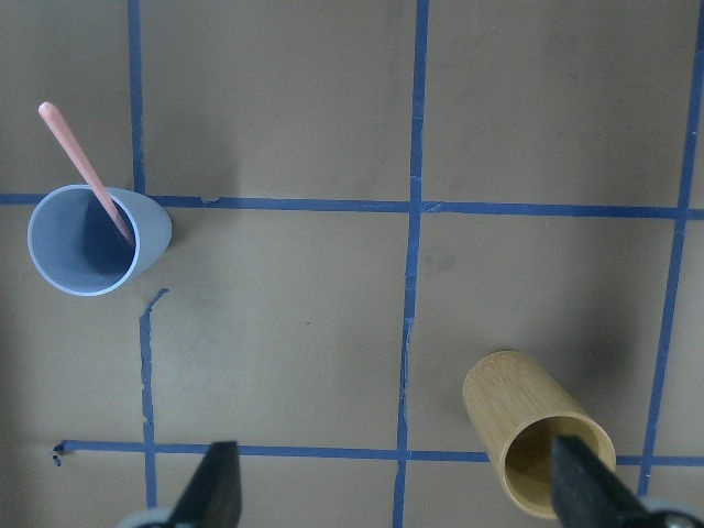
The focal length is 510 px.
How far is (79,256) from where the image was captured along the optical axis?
404 mm

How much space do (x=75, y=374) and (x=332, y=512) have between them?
0.281 metres

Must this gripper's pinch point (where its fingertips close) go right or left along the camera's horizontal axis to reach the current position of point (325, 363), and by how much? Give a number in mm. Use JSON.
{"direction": "left", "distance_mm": 39}

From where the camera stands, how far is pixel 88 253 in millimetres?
416

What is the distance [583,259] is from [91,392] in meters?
0.473

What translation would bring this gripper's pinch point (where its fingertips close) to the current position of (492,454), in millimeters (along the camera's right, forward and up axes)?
(90, 219, -84)

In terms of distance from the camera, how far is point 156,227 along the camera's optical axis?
40.3 centimetres

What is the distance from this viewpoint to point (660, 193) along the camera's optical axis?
44.7cm

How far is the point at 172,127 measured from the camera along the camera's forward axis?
0.443 metres

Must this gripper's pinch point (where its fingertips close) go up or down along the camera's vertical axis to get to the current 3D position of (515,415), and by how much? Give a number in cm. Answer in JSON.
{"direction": "down", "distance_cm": 5.1}

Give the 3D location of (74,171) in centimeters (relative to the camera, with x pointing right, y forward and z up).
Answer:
(-24.8, 45.2, 8.2)

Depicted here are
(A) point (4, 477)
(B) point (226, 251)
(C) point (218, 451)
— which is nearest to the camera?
(C) point (218, 451)

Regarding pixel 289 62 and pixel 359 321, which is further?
pixel 359 321

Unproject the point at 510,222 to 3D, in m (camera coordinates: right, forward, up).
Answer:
(0.139, 0.453, 0.037)

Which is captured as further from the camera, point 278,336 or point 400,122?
point 278,336

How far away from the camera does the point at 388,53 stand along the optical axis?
430 mm

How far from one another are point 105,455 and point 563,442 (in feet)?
1.601

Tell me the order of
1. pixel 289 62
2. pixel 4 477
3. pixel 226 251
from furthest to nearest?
pixel 4 477
pixel 226 251
pixel 289 62

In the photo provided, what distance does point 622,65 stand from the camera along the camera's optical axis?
1.408ft

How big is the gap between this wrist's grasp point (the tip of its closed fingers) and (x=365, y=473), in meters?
0.366

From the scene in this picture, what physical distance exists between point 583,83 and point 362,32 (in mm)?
191

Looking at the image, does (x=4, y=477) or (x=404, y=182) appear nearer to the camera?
(x=404, y=182)

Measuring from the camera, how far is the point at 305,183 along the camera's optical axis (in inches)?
17.69

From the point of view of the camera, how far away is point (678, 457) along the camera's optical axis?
49.0 centimetres

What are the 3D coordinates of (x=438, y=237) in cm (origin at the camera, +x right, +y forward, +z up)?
(7.5, 45.6, 2.4)

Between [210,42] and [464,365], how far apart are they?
0.362 m

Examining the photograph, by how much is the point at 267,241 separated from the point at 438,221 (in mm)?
153
